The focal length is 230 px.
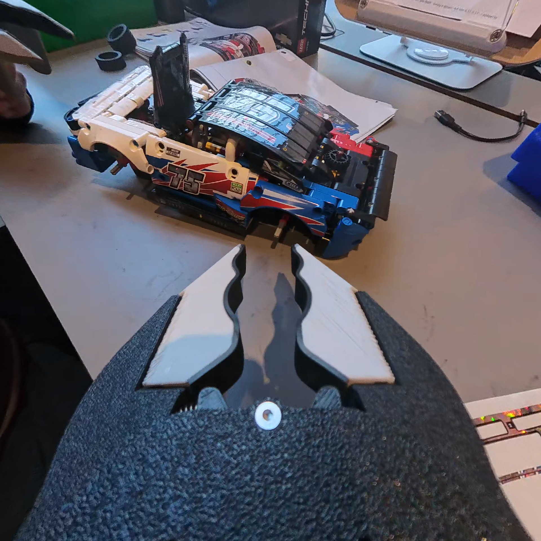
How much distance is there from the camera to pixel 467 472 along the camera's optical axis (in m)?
0.05

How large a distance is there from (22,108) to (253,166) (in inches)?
12.74

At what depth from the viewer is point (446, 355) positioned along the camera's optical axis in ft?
0.54

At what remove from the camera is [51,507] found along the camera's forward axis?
42mm

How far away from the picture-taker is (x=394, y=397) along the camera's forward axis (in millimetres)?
59

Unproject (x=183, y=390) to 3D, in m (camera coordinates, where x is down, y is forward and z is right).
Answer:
(0.032, 0.060, -0.023)

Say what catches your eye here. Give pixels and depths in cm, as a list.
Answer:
- sticker sheet (509, 433): 14.1 cm

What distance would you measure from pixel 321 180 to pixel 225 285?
13.0 centimetres

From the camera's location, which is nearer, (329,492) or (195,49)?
(329,492)

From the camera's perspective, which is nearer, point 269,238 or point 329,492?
point 329,492

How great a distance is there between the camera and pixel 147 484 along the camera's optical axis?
1.64 inches

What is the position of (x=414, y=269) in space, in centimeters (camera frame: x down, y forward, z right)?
(-0.1, 20.1, 12.8)

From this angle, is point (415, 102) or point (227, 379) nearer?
point (227, 379)

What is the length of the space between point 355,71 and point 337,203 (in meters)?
0.39

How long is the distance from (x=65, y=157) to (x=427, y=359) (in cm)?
38.6

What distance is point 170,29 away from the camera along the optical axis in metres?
0.46

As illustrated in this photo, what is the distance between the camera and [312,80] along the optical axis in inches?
14.43

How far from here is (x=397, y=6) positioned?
1.084 feet
